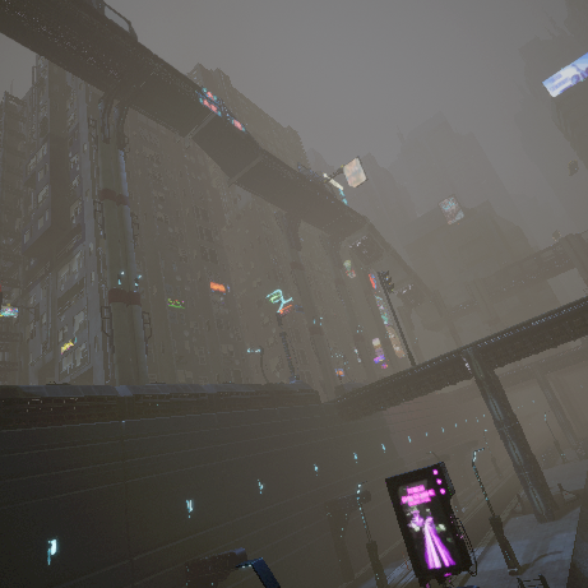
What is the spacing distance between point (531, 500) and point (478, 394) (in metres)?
37.0

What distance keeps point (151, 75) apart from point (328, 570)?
41.1 metres

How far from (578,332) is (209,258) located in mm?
36868

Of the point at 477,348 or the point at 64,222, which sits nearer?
the point at 477,348

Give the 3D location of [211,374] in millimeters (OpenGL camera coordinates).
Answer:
(-8319, -8086, -42587)

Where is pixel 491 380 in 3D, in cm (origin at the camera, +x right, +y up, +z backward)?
(1460, -631, -2935)

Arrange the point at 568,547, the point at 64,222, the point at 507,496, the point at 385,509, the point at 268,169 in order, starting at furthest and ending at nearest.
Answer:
the point at 268,169 → the point at 64,222 → the point at 507,496 → the point at 385,509 → the point at 568,547

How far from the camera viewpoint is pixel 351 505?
1117 inches

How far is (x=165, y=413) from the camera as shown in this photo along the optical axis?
932 inches

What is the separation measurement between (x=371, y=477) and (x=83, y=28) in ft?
141

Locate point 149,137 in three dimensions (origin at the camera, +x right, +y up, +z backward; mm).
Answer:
(-17186, 19017, -49735)

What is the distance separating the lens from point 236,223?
6342 centimetres

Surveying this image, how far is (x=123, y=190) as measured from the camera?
3442 cm

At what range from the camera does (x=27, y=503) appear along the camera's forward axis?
55.3 feet

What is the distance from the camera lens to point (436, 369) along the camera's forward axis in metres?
31.4

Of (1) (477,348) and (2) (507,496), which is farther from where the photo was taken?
(2) (507,496)

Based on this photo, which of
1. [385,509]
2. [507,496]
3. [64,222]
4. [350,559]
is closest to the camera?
[350,559]

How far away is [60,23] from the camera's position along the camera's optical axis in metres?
30.6

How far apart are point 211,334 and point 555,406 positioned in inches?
1885

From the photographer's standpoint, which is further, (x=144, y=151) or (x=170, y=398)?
(x=144, y=151)

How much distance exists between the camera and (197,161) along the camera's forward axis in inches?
2179

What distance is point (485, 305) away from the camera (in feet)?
237

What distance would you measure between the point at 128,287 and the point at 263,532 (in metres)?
18.8
